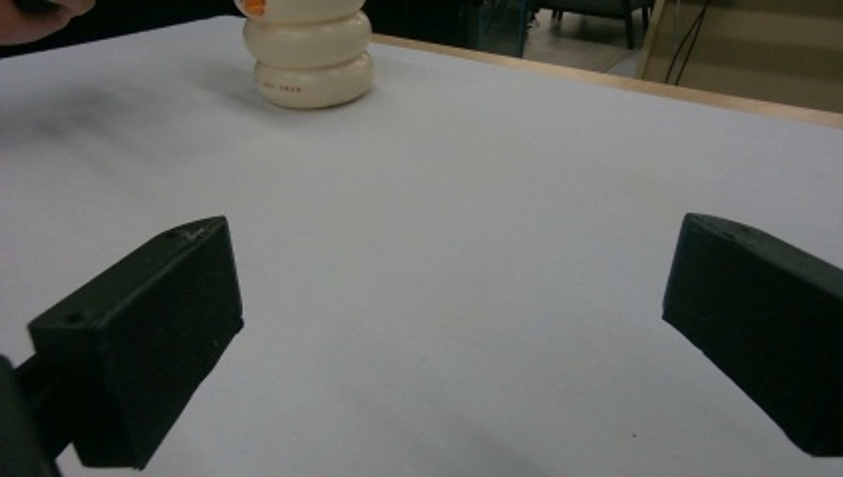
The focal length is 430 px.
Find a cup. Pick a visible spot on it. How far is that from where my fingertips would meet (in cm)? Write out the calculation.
Where the fingertips would meet: at (454, 271), depth: about 11.2 cm
Cup: at (311, 52), depth: about 32.5 cm
Forward = object depth - fingertip depth = 32.5 - 11.2 = 21.3 cm
Right of the fingertips: about -9.1 cm
Down from the fingertips: about -15.0 cm
Distance = sqrt(forward^2 + right^2 + down^2) = sqrt(21.3^2 + (-9.1)^2 + (-15.0)^2) = 27.6 cm
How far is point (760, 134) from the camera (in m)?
0.300
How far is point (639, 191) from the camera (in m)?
0.246
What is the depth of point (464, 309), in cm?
18.1
